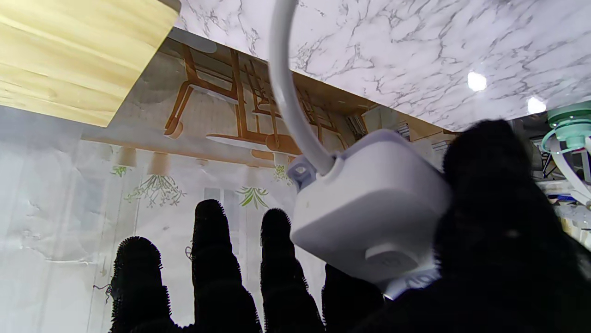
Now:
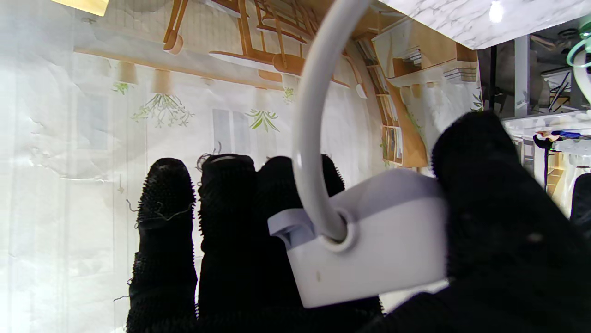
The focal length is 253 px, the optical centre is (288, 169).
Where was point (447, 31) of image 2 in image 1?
[426, 118]
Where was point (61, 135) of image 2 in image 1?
[54, 217]
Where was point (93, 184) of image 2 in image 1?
[77, 267]
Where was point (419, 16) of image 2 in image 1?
[399, 108]
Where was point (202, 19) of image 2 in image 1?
[202, 107]
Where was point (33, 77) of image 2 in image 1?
[39, 163]
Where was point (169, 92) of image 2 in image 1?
[165, 173]
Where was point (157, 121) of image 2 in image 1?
[149, 201]
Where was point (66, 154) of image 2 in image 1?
[55, 236]
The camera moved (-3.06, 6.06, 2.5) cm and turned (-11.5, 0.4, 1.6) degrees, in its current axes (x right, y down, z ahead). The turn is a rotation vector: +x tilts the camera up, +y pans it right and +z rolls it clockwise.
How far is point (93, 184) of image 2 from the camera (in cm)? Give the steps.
Match in image 1: (77, 267)
Lens distortion: small
Corrected for the turn = (77, 267) rotated by (11.5, -0.4, -1.6) degrees = (88, 218)
Disparity in y = 218 − 184 = 34 px
Pixels from centre = 218 − 169 = 49 px
Depth = (focal length × move down − pixels from centre × move ahead) ÷ disparity = (253 × 6.06 − 49 × 2.5) ÷ 34 = (1533.18 − 122.5) ÷ 34 = 1410.68 ÷ 34 = 41.5 cm
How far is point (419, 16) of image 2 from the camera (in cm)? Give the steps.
Match in image 1: (399, 108)
Lens distortion: small
Corrected for the turn = (399, 108) rotated by (11.5, -0.4, -1.6) degrees = (402, 48)
Disparity in y = 48 − 16 = 32 px
Pixels from centre = 48 − 169 = -121 px
Depth = (focal length × move down − pixels from centre × move ahead) ÷ disparity = (253 × 6.06 − (-121) × 2.5) ÷ 32 = (1533.18 − (-302.5)) ÷ 32 = 1835.68 ÷ 32 = 57.4 cm
